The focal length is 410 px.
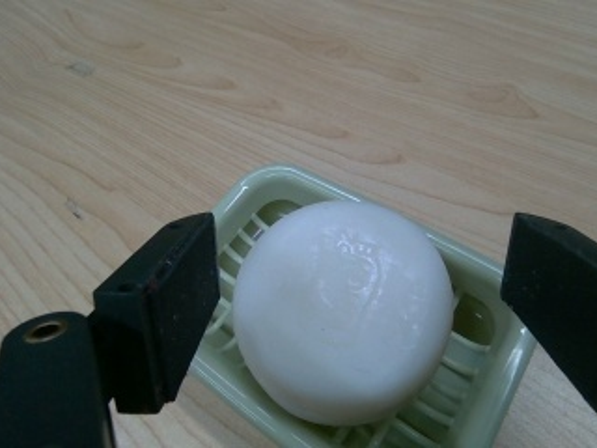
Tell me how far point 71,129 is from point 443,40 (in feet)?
0.772

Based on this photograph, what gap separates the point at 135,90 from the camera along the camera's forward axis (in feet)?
0.875

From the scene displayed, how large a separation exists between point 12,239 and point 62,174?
0.043 meters

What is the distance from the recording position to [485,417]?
0.107 meters

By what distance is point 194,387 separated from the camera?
15.7 centimetres

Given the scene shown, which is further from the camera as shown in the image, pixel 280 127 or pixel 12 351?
pixel 280 127

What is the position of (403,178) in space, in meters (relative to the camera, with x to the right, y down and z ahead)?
(0.052, -0.022, 0.195)

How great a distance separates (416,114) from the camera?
216mm

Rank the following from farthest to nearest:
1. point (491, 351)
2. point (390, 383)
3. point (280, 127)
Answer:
point (280, 127)
point (491, 351)
point (390, 383)

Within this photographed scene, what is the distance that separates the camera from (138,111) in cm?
25.4

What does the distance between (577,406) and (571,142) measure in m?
0.125

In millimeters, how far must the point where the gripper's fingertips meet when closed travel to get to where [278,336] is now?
31

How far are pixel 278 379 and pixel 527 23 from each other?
0.866ft

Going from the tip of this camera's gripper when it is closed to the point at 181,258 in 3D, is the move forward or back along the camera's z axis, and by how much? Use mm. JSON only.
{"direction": "back", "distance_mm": 31}

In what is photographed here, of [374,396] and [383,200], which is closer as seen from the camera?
[374,396]

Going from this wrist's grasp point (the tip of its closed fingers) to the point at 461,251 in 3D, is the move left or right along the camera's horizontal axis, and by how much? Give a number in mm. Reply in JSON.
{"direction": "right", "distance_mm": 39}

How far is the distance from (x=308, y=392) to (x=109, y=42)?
11.83 inches

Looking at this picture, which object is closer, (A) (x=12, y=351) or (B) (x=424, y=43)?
(A) (x=12, y=351)

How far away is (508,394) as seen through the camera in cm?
10.9

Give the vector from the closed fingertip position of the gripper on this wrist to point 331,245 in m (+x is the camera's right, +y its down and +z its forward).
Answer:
(-0.007, -0.002, 0.008)

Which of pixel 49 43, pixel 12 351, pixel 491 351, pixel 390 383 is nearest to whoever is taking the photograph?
pixel 12 351

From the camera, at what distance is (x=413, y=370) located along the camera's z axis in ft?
0.332

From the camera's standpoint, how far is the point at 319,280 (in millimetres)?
115

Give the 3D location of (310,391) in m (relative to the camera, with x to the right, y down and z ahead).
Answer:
(0.003, 0.043, 0.103)

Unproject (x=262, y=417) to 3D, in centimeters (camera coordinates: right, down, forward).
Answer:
(-1.0, 5.6, 11.7)

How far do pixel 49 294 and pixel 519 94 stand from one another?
0.257 m

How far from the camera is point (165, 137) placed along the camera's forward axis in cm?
23.8
